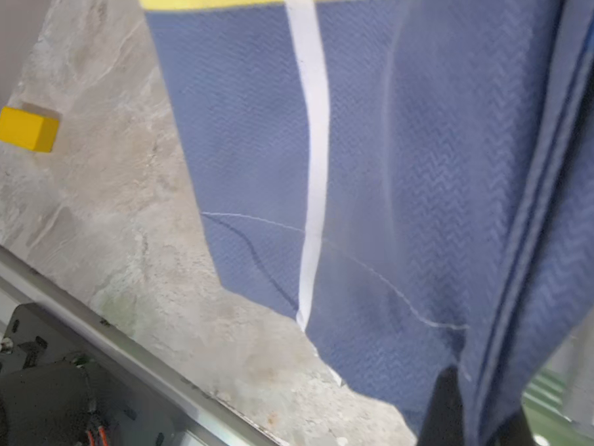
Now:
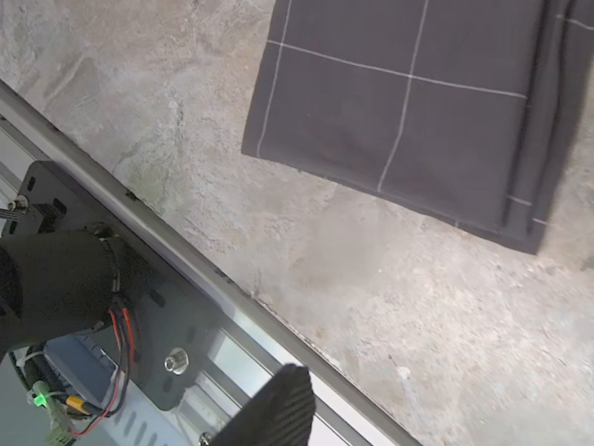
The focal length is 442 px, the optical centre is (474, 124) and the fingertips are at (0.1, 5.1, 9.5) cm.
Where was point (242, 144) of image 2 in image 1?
[198, 263]
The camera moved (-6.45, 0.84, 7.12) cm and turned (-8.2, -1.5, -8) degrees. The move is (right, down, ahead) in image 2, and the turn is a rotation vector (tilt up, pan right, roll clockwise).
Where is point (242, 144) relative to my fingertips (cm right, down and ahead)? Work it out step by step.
Match in image 1: (198, 263)
Lens distortion: small
Without the rotation = (198, 263) rotated by (8.2, 1.5, 8) degrees = (209, 158)
Disparity in x = 209 - 242 = -33 px
Pixels from centre = 209 - 474 = -265 px
Depth = (focal length × move right - pixels from centre × move ahead) / disparity = (442 × (-6.45) - (-265) × 7.12) / (-33) = (-2850.9 - (-1886.8)) / (-33) = -964.1 / (-33) = 29.2 cm
Right of the camera = (x - centre x) × depth / focal length = (242 - 474) × 29.2 / 442 = -15.3 cm
Down from the camera = (y - centre y) × depth / focal length = (144 - 124) × 29.2 / 442 = 1.3 cm
Offset = (right, down, depth) - fingertips = (-15.3, 1.3, 29.2) - (0.1, 5.1, 9.5) = (-15.4, -3.8, 19.7) cm
Would closing now pinch that exact spot? no
